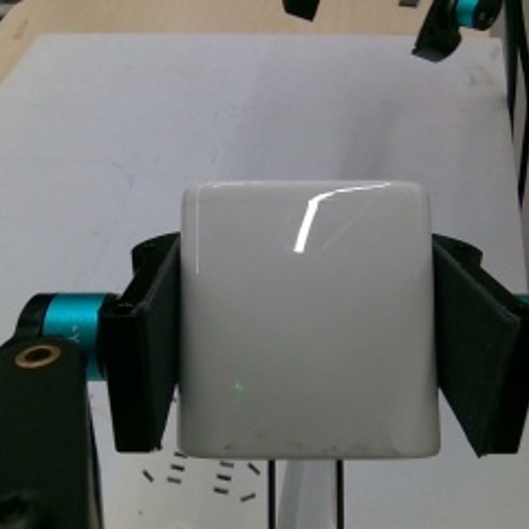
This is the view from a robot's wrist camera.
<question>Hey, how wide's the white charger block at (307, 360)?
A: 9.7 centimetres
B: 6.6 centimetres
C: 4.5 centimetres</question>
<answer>C</answer>
